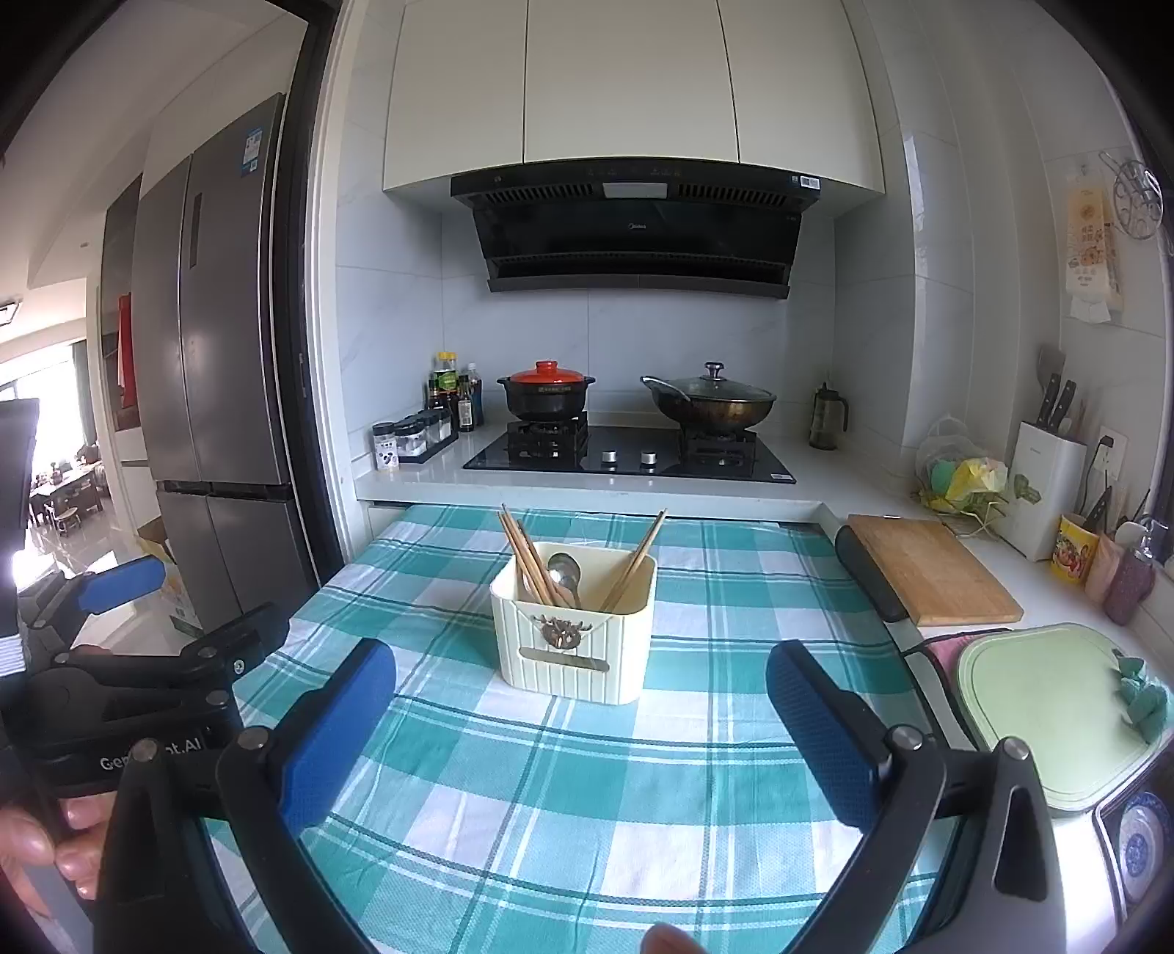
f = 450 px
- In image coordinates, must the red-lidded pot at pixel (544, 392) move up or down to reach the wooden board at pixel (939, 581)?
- down
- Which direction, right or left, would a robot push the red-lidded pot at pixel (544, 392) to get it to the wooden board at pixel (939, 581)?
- right
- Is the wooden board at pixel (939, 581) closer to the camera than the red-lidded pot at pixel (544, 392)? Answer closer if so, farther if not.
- closer
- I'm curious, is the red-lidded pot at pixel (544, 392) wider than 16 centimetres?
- yes
